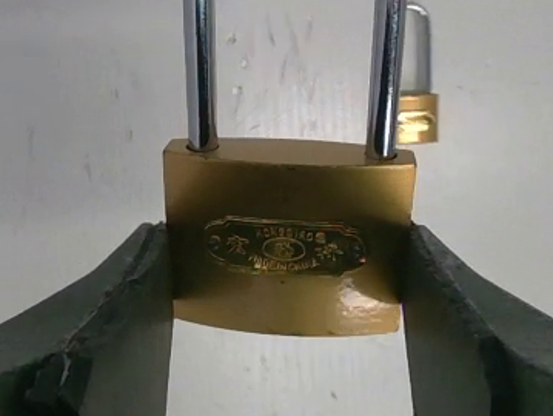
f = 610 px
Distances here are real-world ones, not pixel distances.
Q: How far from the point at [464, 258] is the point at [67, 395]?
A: 309 mm.
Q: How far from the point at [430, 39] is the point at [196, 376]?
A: 221 mm.
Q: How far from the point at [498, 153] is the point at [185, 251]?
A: 253 mm.
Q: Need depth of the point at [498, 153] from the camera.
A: 339 mm.
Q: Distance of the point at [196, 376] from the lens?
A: 335 mm.
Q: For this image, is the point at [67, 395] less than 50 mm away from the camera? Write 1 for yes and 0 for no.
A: 0
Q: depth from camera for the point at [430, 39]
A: 316 mm.
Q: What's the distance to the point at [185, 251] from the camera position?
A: 137 mm.
